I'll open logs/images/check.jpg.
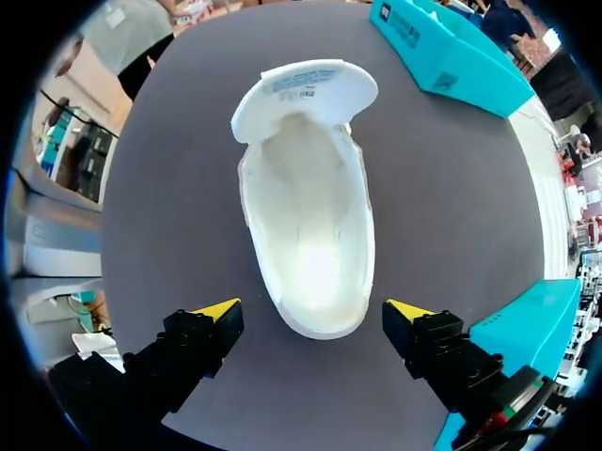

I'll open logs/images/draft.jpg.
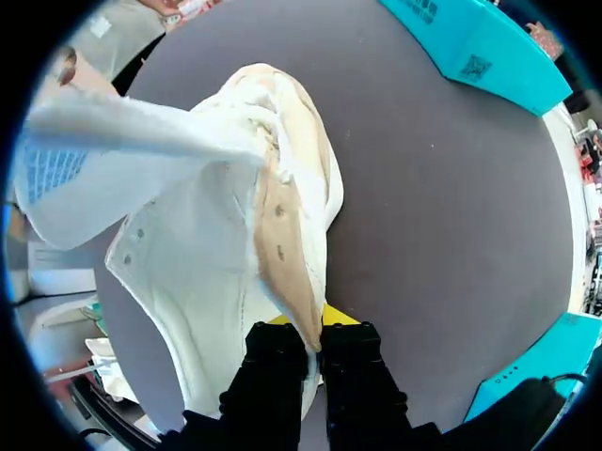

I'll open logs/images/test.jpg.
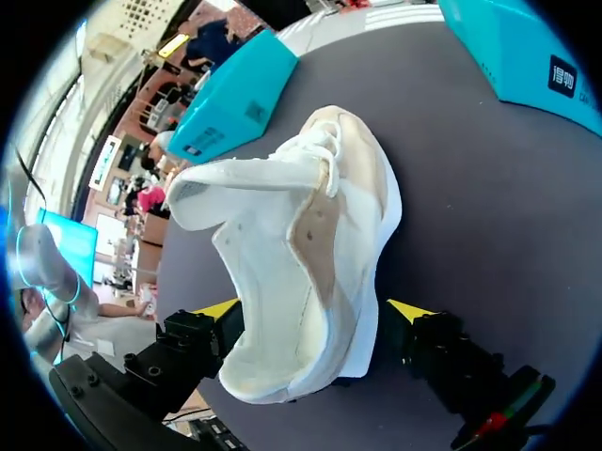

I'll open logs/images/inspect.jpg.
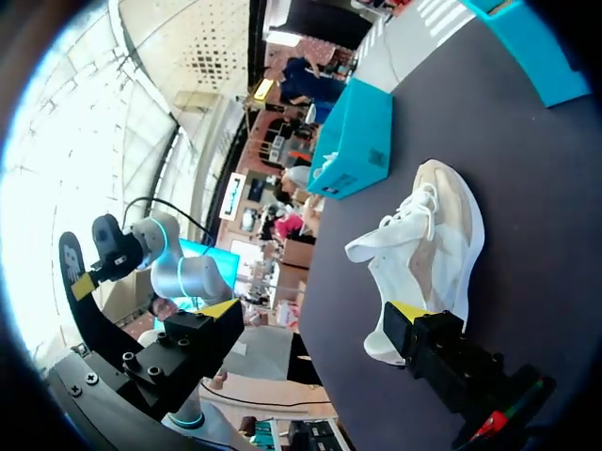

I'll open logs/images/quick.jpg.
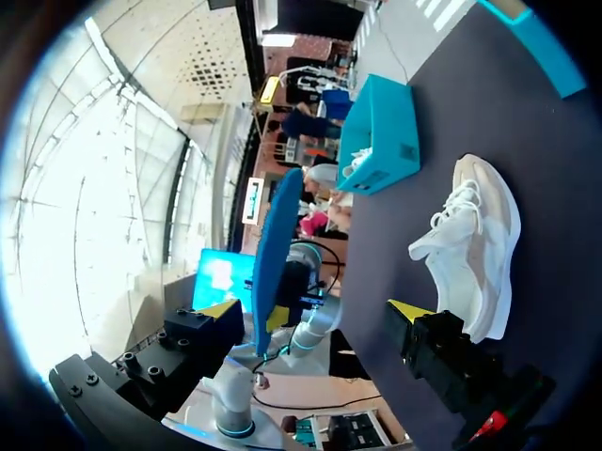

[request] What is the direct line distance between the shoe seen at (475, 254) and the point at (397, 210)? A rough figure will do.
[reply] 16 inches.
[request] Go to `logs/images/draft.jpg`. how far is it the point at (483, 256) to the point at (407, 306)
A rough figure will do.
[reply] 4 inches.
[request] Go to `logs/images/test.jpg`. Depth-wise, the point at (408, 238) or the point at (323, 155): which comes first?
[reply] The point at (323, 155).
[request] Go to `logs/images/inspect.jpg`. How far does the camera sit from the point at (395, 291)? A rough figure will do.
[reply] 9 inches.
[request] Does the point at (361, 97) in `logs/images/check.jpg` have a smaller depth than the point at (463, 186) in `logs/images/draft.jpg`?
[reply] Yep.
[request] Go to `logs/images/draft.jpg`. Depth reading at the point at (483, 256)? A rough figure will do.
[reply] 6 inches.
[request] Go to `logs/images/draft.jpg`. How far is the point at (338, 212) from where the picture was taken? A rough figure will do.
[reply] 6 inches.
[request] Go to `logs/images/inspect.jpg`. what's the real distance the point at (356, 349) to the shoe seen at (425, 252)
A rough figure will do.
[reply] 13 inches.
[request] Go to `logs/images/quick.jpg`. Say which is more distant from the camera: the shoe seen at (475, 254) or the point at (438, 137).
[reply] The point at (438, 137).
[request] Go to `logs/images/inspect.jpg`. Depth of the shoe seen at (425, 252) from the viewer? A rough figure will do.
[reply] 7 inches.
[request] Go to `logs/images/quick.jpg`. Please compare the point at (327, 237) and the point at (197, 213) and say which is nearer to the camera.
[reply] The point at (327, 237).
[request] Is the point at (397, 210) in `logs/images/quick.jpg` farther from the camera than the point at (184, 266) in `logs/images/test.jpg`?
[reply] Yep.
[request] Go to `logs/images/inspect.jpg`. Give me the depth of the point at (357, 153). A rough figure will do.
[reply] 17 inches.
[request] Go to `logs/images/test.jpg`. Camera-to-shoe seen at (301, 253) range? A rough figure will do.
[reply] 4 inches.
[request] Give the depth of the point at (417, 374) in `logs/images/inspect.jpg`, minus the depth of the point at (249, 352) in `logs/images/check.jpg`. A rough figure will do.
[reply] -6 inches.
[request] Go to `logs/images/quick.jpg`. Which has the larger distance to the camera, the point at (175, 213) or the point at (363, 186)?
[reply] The point at (175, 213).
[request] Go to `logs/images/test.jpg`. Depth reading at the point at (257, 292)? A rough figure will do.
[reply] 6 inches.
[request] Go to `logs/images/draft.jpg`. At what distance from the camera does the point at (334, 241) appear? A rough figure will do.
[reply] 6 inches.
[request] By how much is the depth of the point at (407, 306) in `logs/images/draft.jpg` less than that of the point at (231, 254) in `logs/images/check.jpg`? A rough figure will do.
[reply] 3 inches.
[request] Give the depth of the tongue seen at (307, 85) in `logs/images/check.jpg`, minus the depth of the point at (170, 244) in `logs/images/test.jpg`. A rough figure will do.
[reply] -20 inches.
